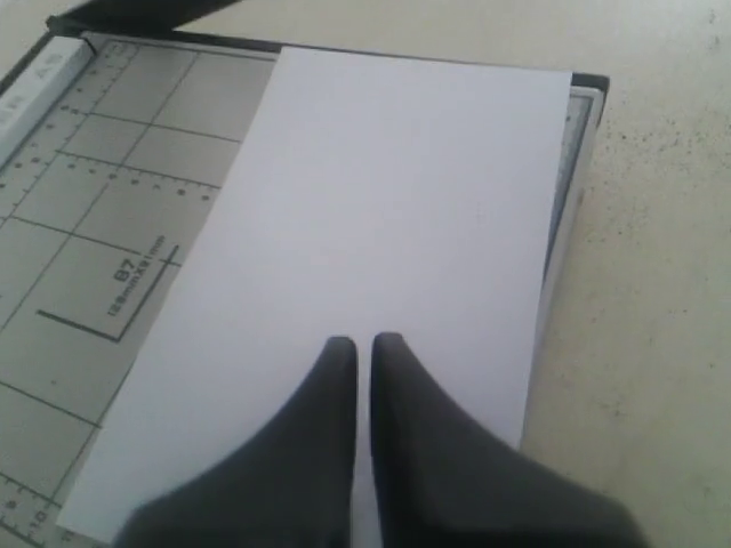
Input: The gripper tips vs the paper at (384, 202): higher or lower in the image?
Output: Lower.
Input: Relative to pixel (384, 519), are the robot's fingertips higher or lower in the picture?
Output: Higher.
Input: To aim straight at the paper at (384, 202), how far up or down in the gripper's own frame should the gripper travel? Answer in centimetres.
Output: 2.5 up
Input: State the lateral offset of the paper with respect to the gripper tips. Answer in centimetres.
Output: 0.5 to the right
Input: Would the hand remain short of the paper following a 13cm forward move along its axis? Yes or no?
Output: No.
